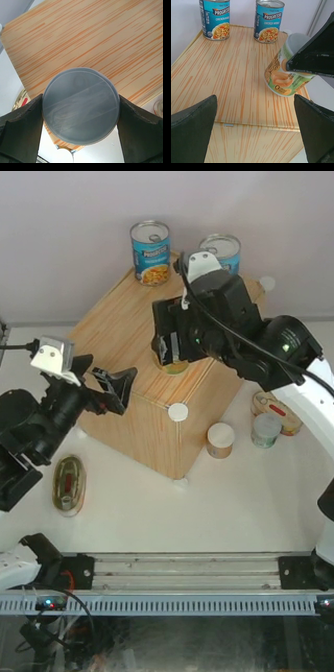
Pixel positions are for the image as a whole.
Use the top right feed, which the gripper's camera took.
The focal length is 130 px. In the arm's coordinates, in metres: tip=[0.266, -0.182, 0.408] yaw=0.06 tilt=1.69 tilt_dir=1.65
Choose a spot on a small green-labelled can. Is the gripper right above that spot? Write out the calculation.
Small green-labelled can: pixel (284, 76)
Spot straight below the gripper: (248, 131)
Offset right in the image ≈ 0.050 m
Offset up in the image ≈ 0.063 m
Image right, in the arm's axes = (cos(yaw), sin(yaw)) = (cos(0.06), sin(0.06)) = (0.998, 0.060)
Image up, in the arm's axes = (-sin(yaw), cos(yaw)) = (-0.060, 0.998)
Move = offset right × image right + offset up × image up = 0.050 × (0.998, 0.060) + 0.063 × (-0.060, 0.998) = (0.046, 0.066) m
Target = tip + move = (0.266, -0.182) + (0.046, 0.066) = (0.312, -0.116) m
Length of the move = √(0.046² + 0.066²) = 0.080 m
Lined up (within 0.02 m)? 0.080 ≥ 0.02, so no
